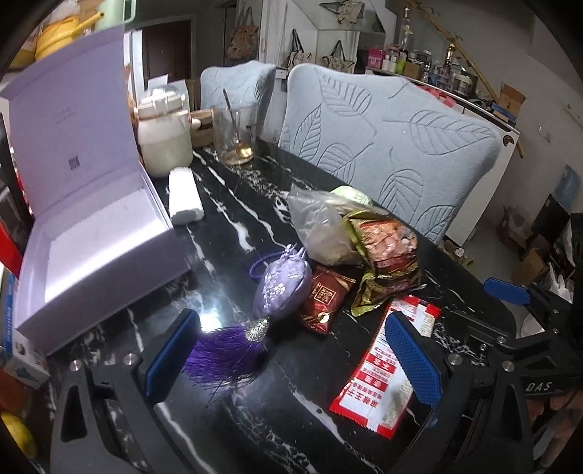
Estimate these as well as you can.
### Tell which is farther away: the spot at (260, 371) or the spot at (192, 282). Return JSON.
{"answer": "spot at (192, 282)"}

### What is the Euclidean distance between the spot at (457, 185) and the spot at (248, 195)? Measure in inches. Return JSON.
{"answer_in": 12.7}

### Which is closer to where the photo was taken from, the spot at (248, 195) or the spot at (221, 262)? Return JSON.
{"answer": "spot at (221, 262)"}

